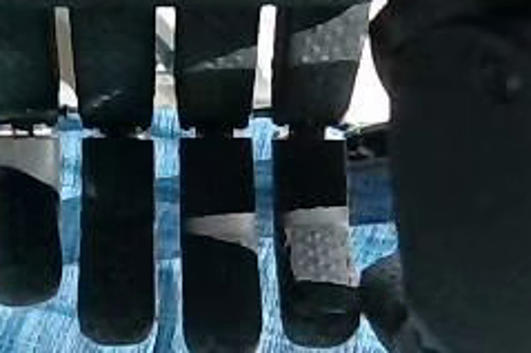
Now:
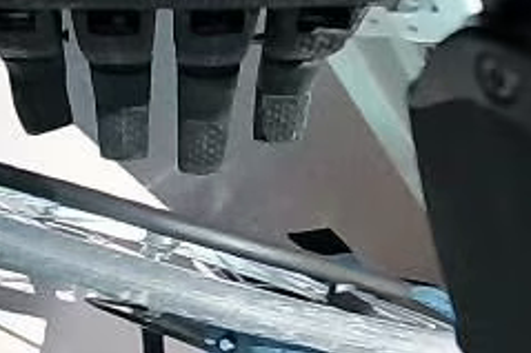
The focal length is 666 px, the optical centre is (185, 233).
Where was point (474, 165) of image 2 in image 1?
on the gripper
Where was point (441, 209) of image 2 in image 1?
on the gripper
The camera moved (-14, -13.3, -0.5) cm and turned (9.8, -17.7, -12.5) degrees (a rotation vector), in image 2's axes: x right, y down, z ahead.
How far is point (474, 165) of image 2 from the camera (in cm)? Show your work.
Match in image 1: it moves with the camera, so can't triangulate
Depth by eye ≈ 6.3 cm
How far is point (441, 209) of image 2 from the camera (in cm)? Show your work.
Match in image 1: it moves with the camera, so can't triangulate
Depth by eye ≈ 6.9 cm
